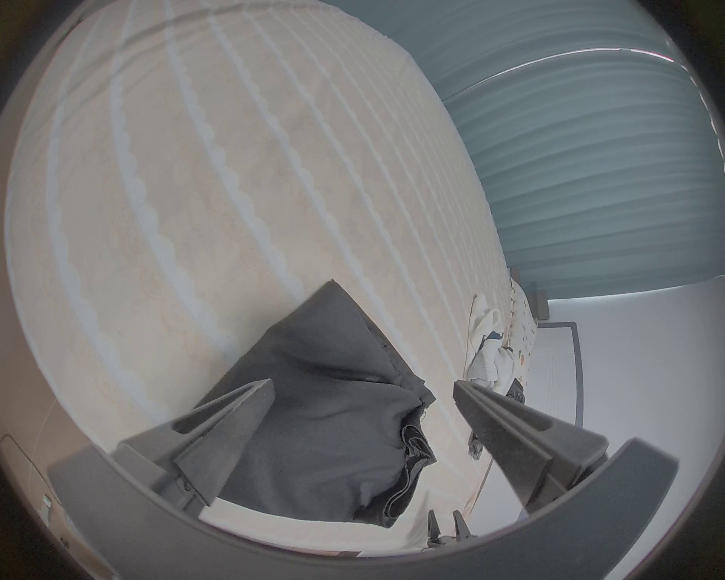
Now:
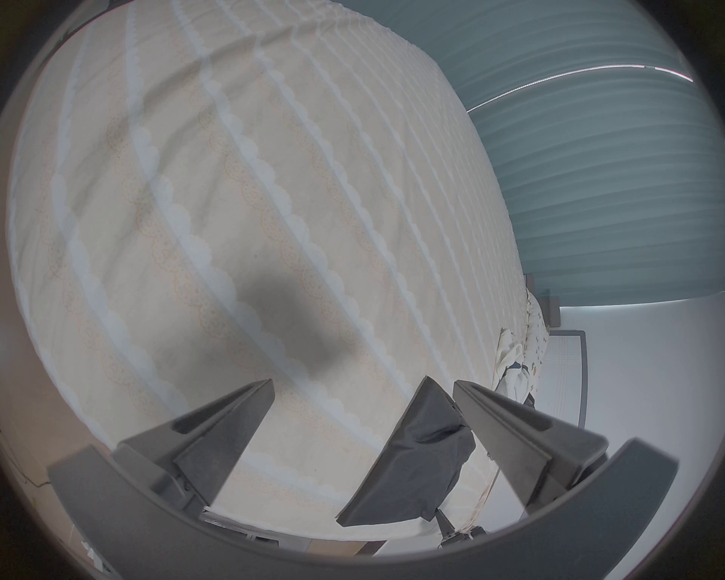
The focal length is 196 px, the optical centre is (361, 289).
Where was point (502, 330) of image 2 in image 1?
[475, 296]
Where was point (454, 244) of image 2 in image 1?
[391, 163]
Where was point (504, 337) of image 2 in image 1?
[478, 302]
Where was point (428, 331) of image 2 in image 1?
[335, 221]
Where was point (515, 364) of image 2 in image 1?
[494, 333]
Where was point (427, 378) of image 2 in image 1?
[331, 280]
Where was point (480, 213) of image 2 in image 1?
[439, 164]
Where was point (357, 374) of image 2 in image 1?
[204, 216]
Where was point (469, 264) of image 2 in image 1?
[416, 193]
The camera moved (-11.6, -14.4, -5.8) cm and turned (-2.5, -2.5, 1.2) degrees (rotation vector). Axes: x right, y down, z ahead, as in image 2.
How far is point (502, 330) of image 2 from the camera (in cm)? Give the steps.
Same point in image 1: (475, 296)
Lens distortion: too large to triangulate
Depth by eye ~ 56.6 cm
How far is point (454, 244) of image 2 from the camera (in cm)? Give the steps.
Same point in image 1: (391, 163)
Lens distortion: too large to triangulate
Depth by eye ~ 34.3 cm
